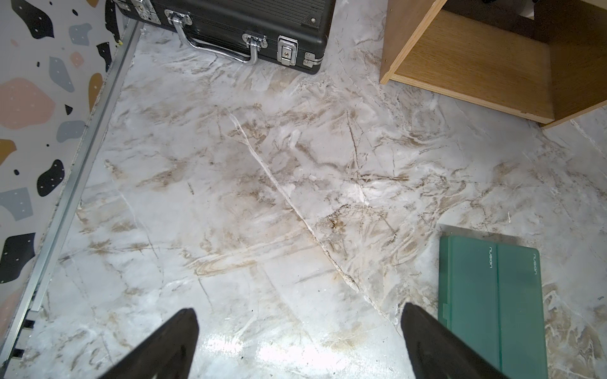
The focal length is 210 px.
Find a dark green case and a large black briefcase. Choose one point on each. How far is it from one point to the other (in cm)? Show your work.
Dark green case: at (490, 278), depth ≈ 28.9 cm
Large black briefcase: at (272, 30), depth ≈ 27.4 cm
Offset in the image plane ≈ 42.2 cm
Depth offset = 28.9 - 27.4 = 1.5 cm
Total distance = sqrt(offset in the image plane^2 + depth offset^2) = sqrt(42.2^2 + 1.5^2) = 42.2 cm
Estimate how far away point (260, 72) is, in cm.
32.7
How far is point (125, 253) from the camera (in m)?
0.26
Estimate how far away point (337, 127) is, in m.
0.33
